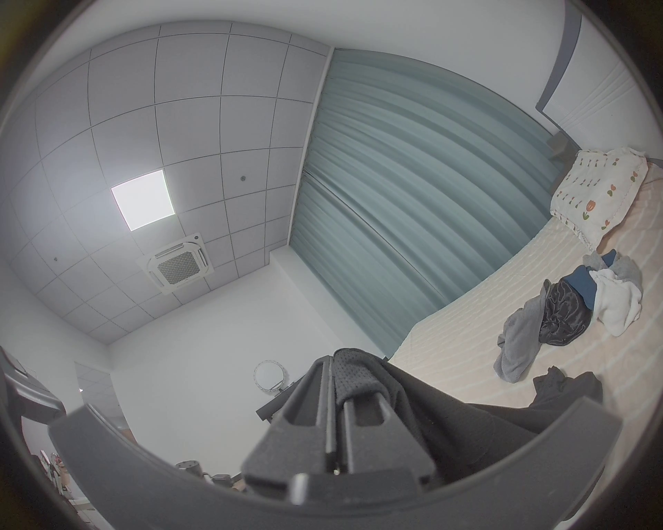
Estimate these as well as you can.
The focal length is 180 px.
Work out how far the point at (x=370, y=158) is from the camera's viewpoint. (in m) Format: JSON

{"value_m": 1.64}

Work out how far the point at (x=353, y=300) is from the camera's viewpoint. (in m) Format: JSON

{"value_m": 2.81}

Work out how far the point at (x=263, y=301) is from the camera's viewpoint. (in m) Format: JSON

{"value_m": 3.17}

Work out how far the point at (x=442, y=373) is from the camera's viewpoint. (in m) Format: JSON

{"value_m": 0.65}

